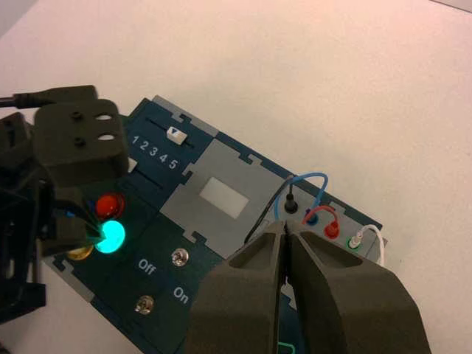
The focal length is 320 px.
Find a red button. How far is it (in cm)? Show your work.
Position in the image: (111, 203)
Opposite edges: (96, 206), (124, 206)
Size in pixels = 124 − 96 = 28 px
Actual size ≈ 2.9 cm
Distance = focal length × actual size ÷ size in pixels = 320 × 2.9 ÷ 28 = 33.1 cm
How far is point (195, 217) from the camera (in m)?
0.33
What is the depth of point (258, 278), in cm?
8.1
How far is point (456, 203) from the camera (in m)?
0.38
